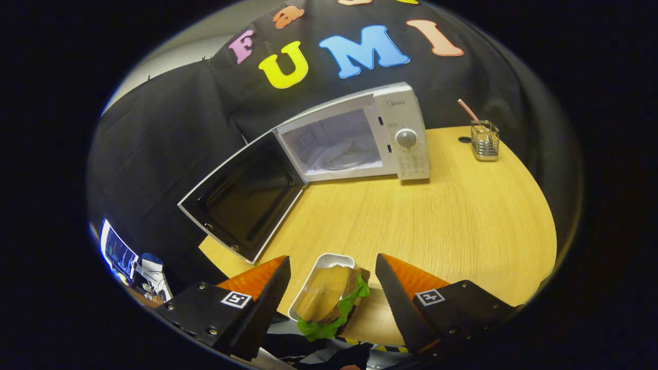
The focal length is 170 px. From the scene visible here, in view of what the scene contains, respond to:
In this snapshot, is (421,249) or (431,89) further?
(431,89)

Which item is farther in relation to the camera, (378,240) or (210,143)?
(210,143)

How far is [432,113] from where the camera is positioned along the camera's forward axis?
566 mm

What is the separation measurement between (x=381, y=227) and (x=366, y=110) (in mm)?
269

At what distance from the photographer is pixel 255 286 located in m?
0.08

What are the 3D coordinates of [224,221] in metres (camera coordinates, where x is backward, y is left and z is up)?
(-0.302, 0.223, -0.087)

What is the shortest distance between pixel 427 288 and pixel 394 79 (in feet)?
2.60

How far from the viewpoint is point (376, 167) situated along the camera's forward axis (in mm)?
429

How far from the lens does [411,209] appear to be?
1.034 feet

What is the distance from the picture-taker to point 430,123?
59.9 centimetres

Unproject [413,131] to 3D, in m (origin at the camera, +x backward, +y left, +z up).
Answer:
(-0.295, -0.167, 0.125)

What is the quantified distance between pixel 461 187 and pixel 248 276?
40.9 cm

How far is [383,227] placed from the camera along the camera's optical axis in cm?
30.7

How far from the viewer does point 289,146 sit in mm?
489

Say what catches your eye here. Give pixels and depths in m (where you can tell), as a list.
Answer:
- sandwich (329, 299)
- small white tray (324, 262): 0.264 m
- pink stick (468, 109)
- screen (118, 254)
- small clear holder (485, 140)
- bench (453, 222): 0.241 m

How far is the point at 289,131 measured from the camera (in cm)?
45.0

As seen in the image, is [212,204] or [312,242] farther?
[312,242]

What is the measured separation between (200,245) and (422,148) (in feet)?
2.98
